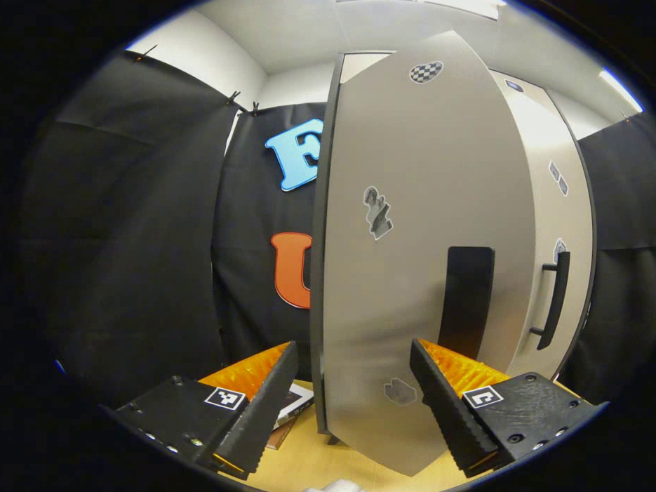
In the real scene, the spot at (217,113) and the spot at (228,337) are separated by 41.7 inches, point to point.
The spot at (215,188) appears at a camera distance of 30.9 inches.
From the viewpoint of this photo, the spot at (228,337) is 31.7 inches away.
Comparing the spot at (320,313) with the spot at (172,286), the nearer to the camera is the spot at (320,313).
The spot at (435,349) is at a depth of 4.7 inches.
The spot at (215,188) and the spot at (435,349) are 35.8 inches apart.
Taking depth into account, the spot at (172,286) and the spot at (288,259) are 17.5 inches apart.
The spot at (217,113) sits 27.8 inches from the camera.
